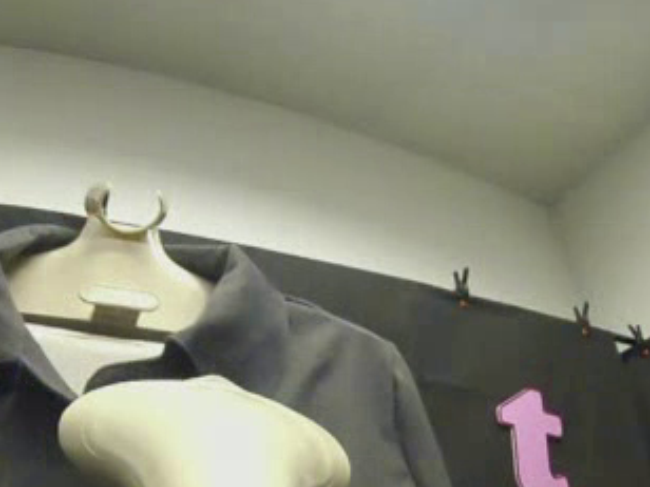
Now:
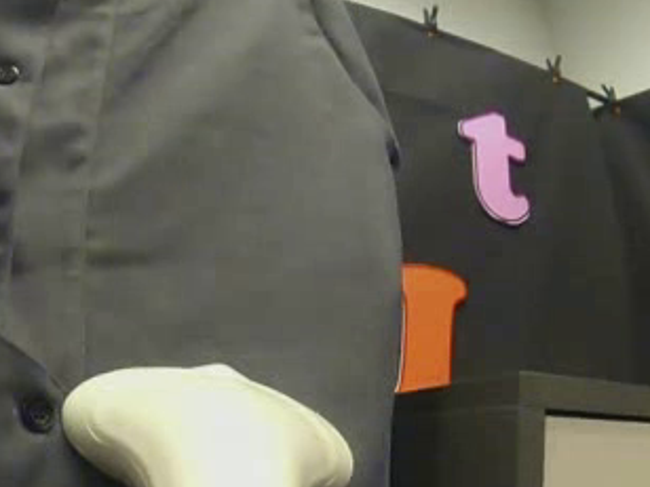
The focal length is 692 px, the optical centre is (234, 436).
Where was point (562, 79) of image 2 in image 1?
[590, 328]
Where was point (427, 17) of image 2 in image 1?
[457, 283]
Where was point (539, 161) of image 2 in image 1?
[575, 434]
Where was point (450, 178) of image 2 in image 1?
[491, 470]
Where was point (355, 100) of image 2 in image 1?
out of view
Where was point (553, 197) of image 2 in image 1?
[591, 471]
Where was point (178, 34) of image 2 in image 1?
out of view
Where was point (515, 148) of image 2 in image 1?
[552, 424]
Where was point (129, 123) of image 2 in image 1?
out of view
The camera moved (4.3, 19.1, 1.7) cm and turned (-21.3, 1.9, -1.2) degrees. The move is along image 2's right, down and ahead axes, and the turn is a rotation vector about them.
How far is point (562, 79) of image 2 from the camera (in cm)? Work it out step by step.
Match in image 1: (590, 328)
Lens distortion: too large to triangulate
Depth by eye: about 143.2 cm
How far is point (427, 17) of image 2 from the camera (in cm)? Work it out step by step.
Match in image 1: (457, 283)
Lens distortion: too large to triangulate
Depth by eye: about 128.6 cm
